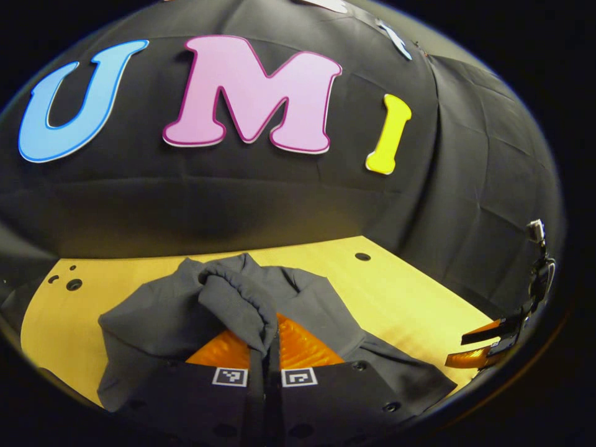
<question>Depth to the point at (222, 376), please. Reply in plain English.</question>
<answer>That's 0.054 m.</answer>
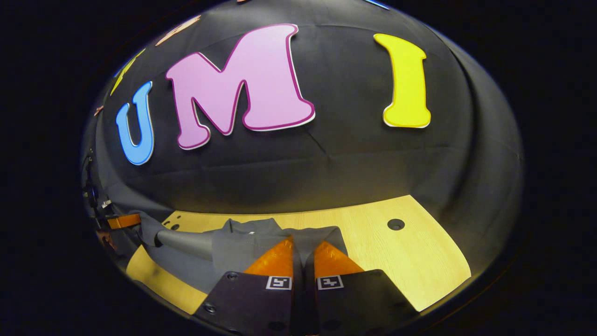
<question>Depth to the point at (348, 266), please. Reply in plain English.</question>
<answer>That's 0.074 m.</answer>
